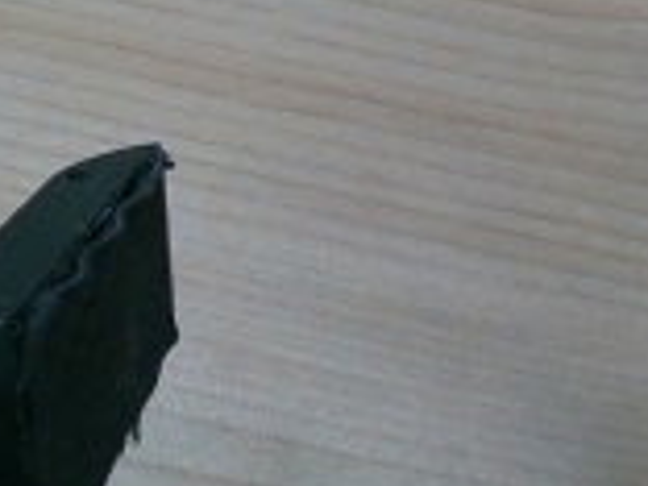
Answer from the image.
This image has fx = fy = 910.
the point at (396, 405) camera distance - 13.7 cm
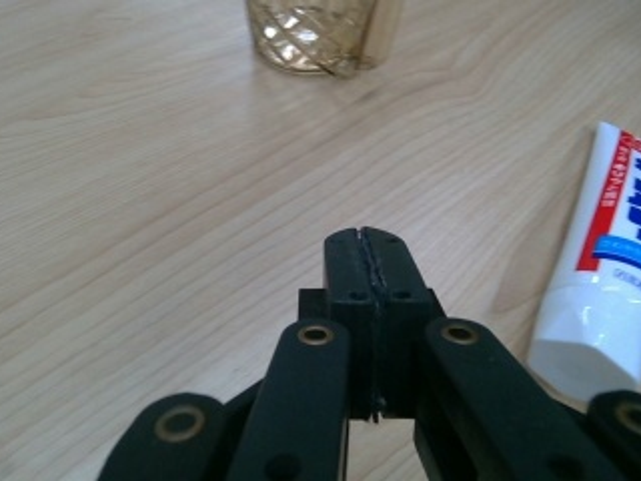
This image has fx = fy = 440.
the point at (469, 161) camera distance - 23.3 cm
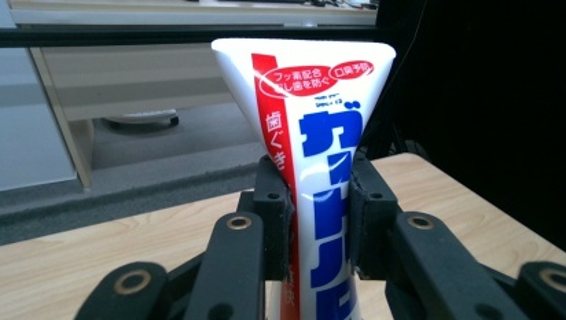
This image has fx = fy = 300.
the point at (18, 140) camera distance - 110.0 cm
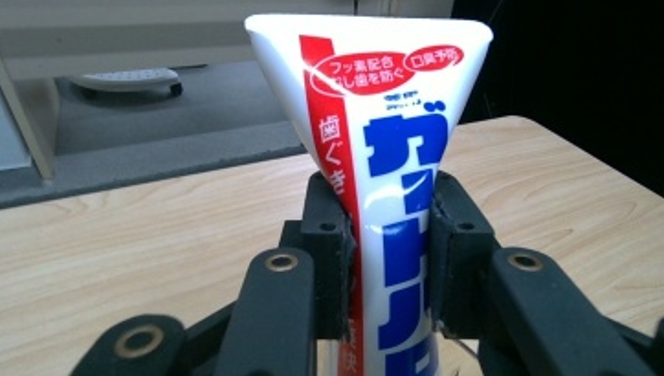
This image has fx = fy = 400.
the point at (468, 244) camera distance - 7.7 cm
